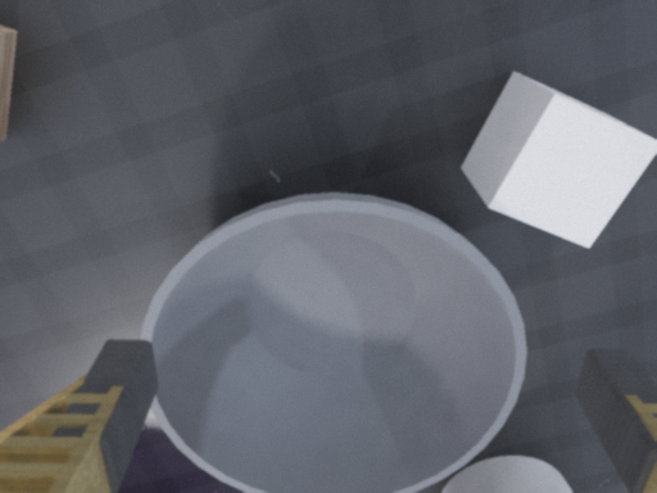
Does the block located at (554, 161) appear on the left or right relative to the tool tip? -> Right, that's it.
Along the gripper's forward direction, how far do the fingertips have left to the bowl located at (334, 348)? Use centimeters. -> Around 7.2 cm forward.
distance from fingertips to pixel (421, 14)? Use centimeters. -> My estimate: 10.0 cm.
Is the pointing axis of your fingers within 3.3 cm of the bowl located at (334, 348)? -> no
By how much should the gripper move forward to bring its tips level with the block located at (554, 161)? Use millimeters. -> 46 mm forward.
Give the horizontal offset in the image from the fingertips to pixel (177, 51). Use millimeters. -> For pixel (177, 51): 51 mm left.
